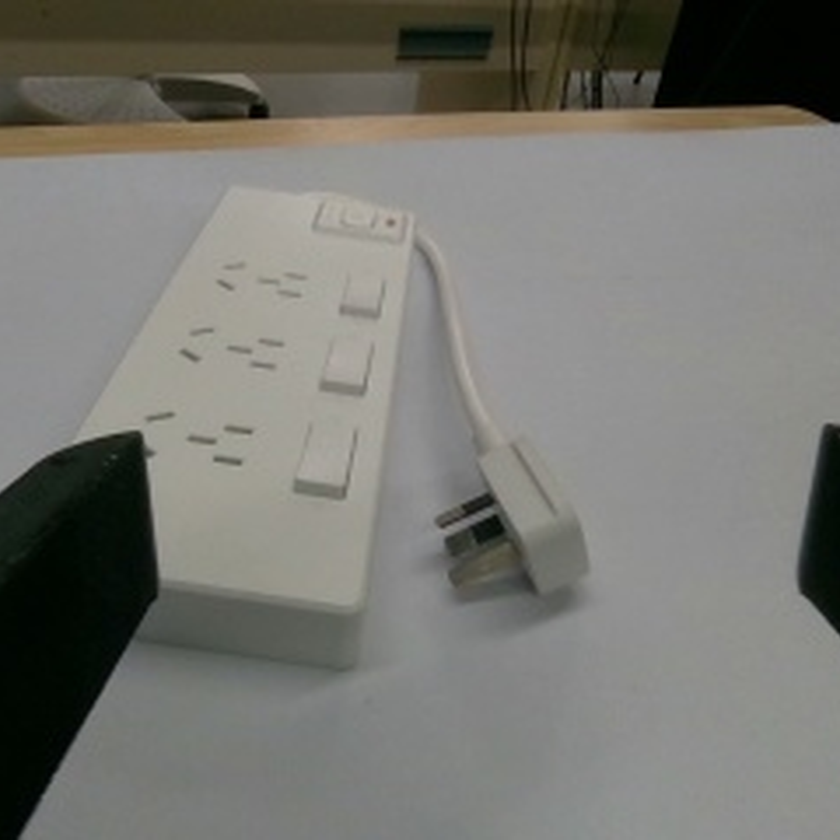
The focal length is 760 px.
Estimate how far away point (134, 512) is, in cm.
9.1
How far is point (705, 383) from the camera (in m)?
0.31
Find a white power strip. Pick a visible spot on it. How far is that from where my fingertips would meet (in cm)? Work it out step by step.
Where the fingertips would meet: at (460, 470), depth ≈ 11.4 cm
White power strip: at (253, 379), depth ≈ 23.7 cm
Ahead = object depth - fingertip depth = 23.7 - 11.4 = 12.3 cm
Right of the fingertips ≈ -5.4 cm
Down from the fingertips ≈ -2.0 cm
Total distance = sqrt(ahead^2 + right^2 + down^2) = sqrt(12.3^2 + (-5.4)^2 + (-2.0)^2) = 13.6 cm
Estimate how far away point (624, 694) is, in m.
0.20
